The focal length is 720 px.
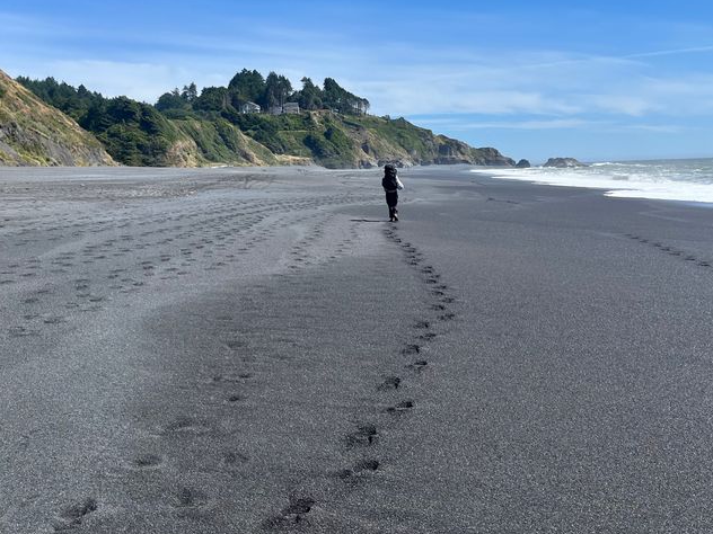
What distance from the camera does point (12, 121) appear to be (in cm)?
6277

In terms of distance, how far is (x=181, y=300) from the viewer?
7815mm

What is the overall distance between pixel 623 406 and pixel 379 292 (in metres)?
4.08

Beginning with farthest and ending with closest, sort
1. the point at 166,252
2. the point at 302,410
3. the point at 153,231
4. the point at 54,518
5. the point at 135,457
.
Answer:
1. the point at 153,231
2. the point at 166,252
3. the point at 302,410
4. the point at 135,457
5. the point at 54,518

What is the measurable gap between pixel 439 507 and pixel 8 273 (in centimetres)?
722

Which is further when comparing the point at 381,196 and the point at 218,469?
the point at 381,196

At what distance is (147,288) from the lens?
8.31m

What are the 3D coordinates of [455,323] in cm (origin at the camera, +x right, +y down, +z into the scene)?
(95, 54, 704)

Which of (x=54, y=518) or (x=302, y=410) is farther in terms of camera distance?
(x=302, y=410)

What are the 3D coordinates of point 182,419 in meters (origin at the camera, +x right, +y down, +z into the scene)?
(-1.07, 0.93, 4.49)

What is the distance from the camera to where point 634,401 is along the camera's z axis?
4.89 m

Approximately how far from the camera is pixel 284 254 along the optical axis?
11.5m

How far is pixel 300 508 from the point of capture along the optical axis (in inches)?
135

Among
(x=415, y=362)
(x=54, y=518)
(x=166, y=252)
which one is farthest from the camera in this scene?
(x=166, y=252)

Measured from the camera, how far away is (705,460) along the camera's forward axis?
3.98 meters

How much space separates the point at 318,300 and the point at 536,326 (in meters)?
2.40

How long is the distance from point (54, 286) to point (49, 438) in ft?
14.7

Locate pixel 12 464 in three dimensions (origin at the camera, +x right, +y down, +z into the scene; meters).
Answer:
(-1.76, 1.01, 3.76)

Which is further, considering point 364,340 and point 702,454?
point 364,340

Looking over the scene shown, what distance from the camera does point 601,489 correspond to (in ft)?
11.9

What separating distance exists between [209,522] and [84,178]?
39610 millimetres

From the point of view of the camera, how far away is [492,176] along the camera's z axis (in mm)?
71577

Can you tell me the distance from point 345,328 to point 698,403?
3091 millimetres
